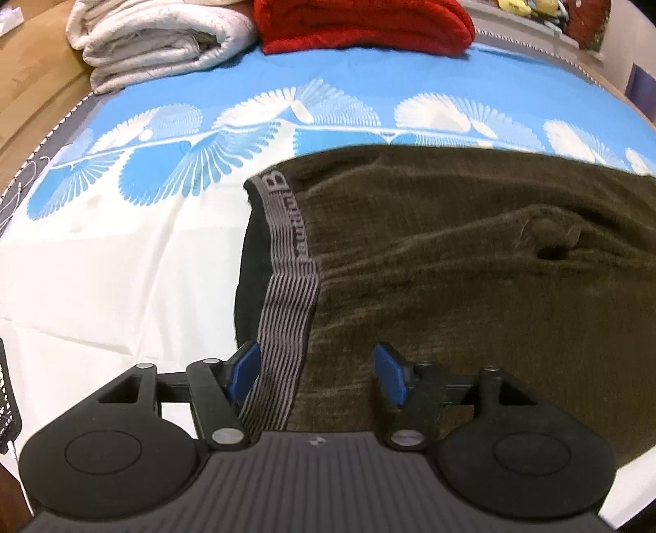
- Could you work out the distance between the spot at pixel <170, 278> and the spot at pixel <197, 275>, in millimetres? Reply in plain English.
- The Euclidean distance from the spot at pixel <170, 278> to the spot at pixel <197, 275> measures 31 millimeters.
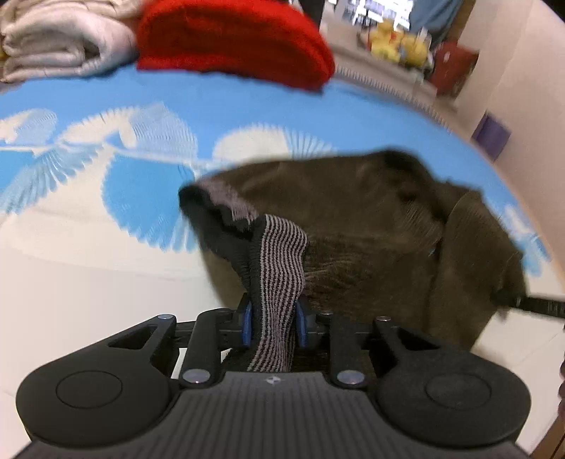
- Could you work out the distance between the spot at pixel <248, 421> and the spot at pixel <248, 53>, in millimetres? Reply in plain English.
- The Euclidean distance from the spot at pixel <248, 421> to the spot at pixel <248, 53> measures 762 millimeters.
